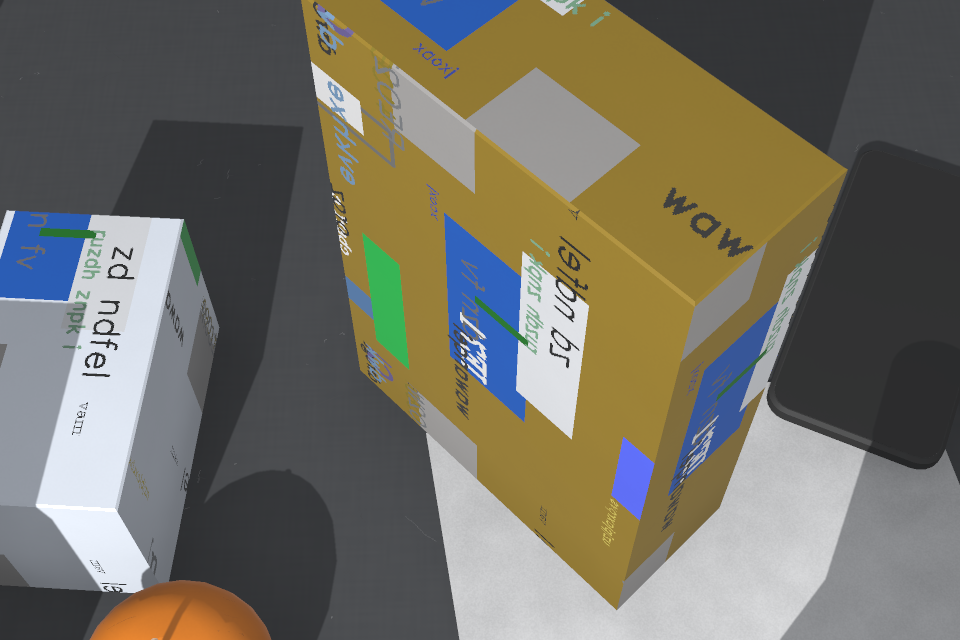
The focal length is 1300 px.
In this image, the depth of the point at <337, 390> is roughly 54.1 cm.
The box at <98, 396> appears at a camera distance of 44.9 cm.
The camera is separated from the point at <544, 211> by 33.5 cm.
